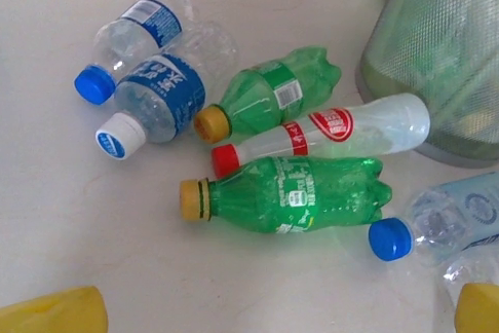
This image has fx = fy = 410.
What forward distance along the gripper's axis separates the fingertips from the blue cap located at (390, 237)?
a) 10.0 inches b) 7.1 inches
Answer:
b
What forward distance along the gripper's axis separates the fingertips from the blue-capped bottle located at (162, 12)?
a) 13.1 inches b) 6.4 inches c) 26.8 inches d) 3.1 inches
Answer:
a
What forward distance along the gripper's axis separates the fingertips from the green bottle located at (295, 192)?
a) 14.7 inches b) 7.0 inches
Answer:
b
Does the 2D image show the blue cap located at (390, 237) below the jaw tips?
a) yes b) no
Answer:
b
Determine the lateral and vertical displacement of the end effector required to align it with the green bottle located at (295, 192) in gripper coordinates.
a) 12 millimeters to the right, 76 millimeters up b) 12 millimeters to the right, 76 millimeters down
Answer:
b
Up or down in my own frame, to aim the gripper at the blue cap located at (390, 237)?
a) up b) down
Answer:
b
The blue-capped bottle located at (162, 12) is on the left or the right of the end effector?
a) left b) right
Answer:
a
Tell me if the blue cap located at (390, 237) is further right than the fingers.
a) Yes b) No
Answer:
a
